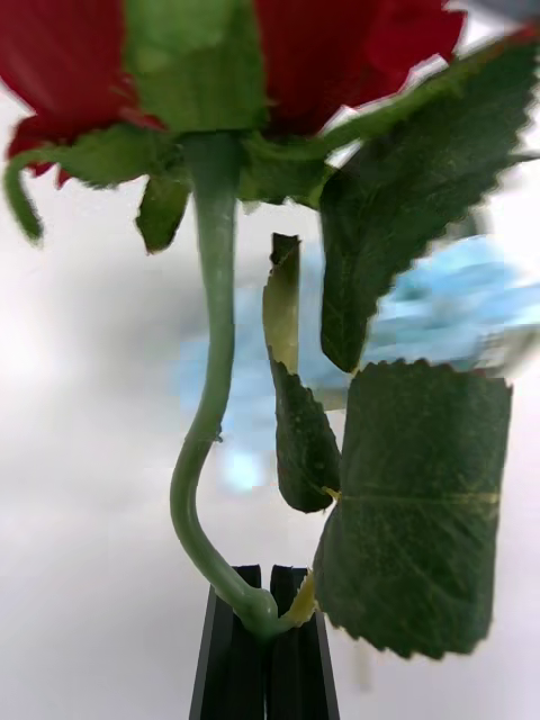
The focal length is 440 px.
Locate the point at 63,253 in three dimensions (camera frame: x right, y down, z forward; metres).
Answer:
(-0.096, -0.050, 0.207)

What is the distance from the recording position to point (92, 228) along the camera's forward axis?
212 millimetres

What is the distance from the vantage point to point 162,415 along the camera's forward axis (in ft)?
0.751

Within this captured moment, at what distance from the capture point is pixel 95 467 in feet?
0.703

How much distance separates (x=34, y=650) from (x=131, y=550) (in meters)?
0.059

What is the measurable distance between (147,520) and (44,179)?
17.3 centimetres

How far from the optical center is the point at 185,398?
0.234 m

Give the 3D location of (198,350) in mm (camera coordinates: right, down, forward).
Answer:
(-37, -5, 237)

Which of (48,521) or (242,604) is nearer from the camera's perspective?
(242,604)

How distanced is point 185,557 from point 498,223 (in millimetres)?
332

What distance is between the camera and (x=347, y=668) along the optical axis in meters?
0.285

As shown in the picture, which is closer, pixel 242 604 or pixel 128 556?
pixel 242 604

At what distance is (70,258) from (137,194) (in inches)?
1.86

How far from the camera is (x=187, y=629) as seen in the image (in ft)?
0.774

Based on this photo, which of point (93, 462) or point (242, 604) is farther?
point (93, 462)

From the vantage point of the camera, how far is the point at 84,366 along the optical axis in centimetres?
21.2

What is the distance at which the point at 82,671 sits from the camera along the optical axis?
21.3 cm

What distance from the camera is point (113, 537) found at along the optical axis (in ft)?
0.716

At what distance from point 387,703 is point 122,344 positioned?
301 mm

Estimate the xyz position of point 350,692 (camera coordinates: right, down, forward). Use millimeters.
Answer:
(54, 218, 286)

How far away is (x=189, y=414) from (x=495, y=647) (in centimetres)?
32.5
